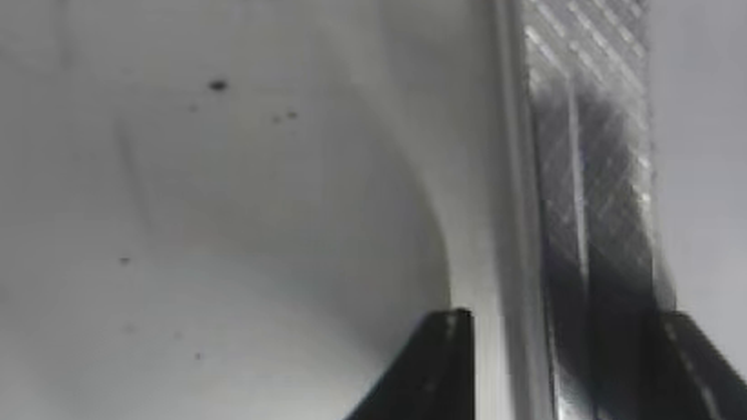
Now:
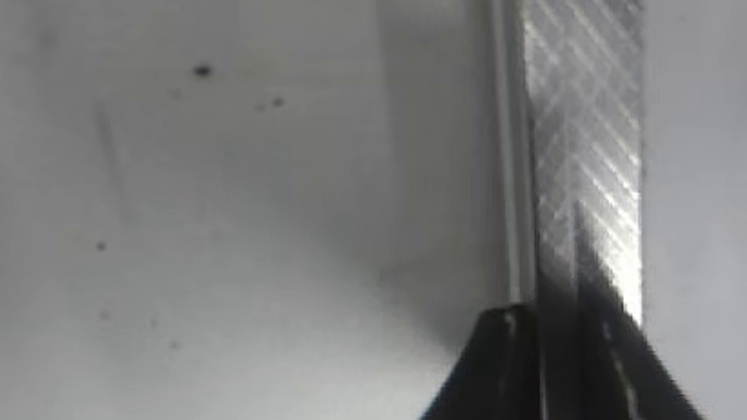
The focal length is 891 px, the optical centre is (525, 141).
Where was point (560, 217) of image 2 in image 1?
[567, 221]
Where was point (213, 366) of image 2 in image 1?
[233, 378]
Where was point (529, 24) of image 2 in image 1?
[530, 29]
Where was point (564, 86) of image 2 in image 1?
[568, 89]
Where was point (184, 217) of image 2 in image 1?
[201, 230]
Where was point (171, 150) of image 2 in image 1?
[187, 164]
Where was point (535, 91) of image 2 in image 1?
[538, 96]
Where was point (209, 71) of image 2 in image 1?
[224, 86]
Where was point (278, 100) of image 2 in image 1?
[291, 113]
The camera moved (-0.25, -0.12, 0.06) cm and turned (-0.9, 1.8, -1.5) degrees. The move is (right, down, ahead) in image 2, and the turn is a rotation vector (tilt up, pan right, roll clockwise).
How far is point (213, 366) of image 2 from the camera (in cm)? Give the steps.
Match in image 1: (233, 378)
Lens distortion: small
With the camera's turn undone = (233, 378) rotated by (0.9, -1.8, 1.5) degrees = (197, 357)
Shift in x = 197 - 213 = -16 px
Pixels from centre = 197 - 525 = -328 px
Depth = (focal length * move right - pixels from centre * move ahead) / shift = (891 * (-0.25) - (-328) * 0.06) / (-16) = (-222.75 - (-19.68)) / (-16) = -203.07 / (-16) = 12.7 cm
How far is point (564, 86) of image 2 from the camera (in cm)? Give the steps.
Match in image 1: (568, 89)
Lens distortion: small
With the camera's turn undone = (568, 89) rotated by (0.9, -1.8, 1.5) degrees = (542, 76)
Shift in x = 542 - 564 = -22 px
Pixels from centre = 542 - 525 = 17 px
Depth = (focal length * move right - pixels from centre * move ahead) / shift = (891 * (-0.25) - 17 * 0.06) / (-22) = (-222.75 - 1.02) / (-22) = -223.77 / (-22) = 10.2 cm
